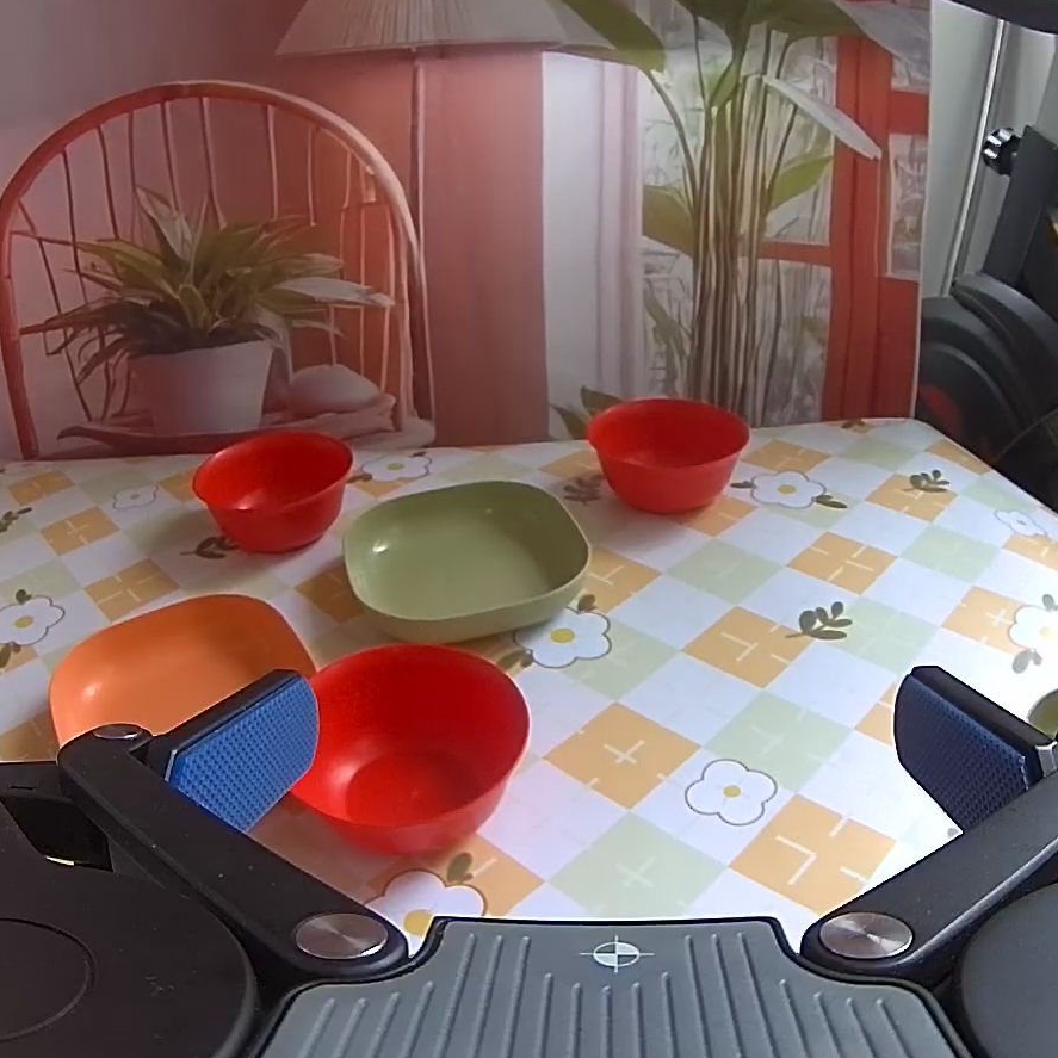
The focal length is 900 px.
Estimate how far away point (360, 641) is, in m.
0.514
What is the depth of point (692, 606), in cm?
54.5
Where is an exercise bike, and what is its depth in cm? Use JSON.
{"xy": [1027, 372], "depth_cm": 87.3}
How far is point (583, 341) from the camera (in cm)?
86.1
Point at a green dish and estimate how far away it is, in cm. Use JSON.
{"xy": [464, 561], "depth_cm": 57.9}
